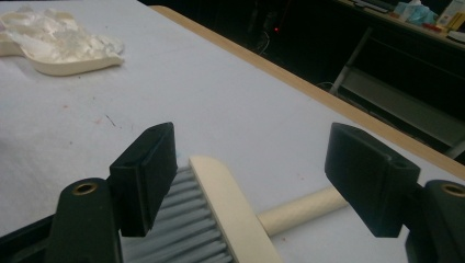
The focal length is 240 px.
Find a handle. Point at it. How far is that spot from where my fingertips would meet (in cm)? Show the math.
Where the fingertips would meet: at (250, 149), depth ≈ 11.2 cm
Handle: at (302, 210), depth ≈ 21.2 cm
Forward = object depth − fingertip depth = 21.2 − 11.2 = 10.0 cm
Right of the fingertips ≈ 5.4 cm
Down from the fingertips ≈ 6.2 cm
Total distance = √(forward² + right² + down²) = √(10.0² + 5.4² + 6.2²) = 12.9 cm
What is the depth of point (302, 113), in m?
0.367
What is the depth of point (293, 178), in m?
0.262
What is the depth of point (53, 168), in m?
0.205
